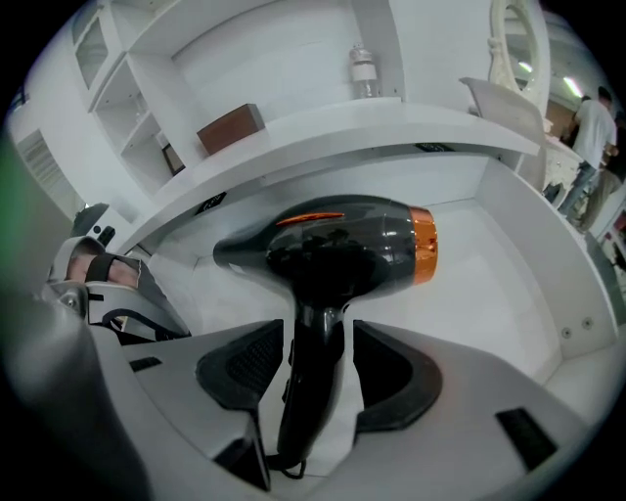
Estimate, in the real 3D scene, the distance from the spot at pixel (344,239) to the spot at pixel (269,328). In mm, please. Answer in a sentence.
I'd say 76mm.

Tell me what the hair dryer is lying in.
An open white drawer

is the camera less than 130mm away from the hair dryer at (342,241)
yes

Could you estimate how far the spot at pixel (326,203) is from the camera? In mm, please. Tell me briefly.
Roughly 103mm from the viewpoint.

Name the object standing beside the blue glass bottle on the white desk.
The bottle on the desk is clear rather than blue, and a brown box-like object is on the desk to its left.

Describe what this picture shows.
A fisheye view from a gripper shows a dark hair dryer with orange accents in an open white drawer beneath a white desk with shelves, with people in the background at right.

